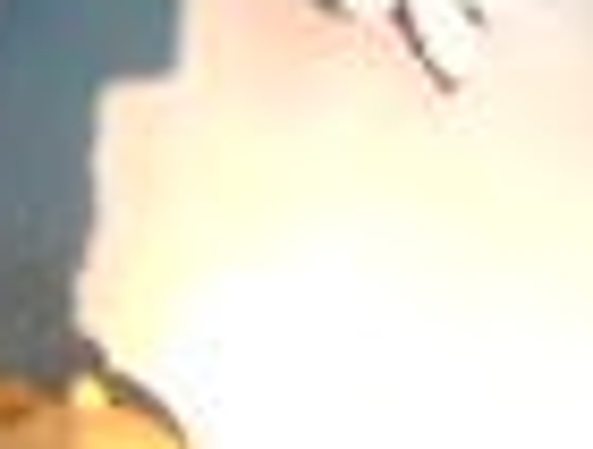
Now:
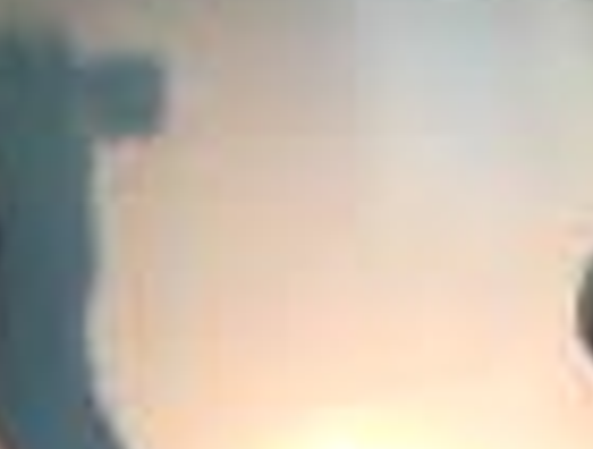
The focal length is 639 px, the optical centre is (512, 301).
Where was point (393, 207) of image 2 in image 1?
out of view
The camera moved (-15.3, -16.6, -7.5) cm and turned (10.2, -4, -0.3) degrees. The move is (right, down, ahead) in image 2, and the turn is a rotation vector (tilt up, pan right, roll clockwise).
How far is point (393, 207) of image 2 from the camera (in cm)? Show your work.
Match in image 1: out of view, so can't triangulate
Depth by eye ≈ 37.7 cm
